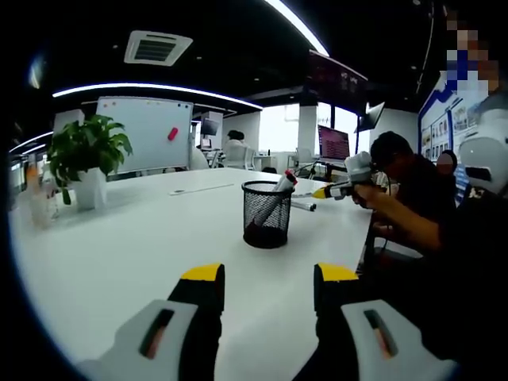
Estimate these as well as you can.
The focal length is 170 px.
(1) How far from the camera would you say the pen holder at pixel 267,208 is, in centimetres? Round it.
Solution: approx. 25 centimetres
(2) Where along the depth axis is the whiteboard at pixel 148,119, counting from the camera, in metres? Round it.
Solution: approx. 1.00 metres
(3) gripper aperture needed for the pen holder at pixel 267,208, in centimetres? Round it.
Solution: approx. 7 centimetres
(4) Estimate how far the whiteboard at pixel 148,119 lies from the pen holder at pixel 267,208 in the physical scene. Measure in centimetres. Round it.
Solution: approx. 135 centimetres
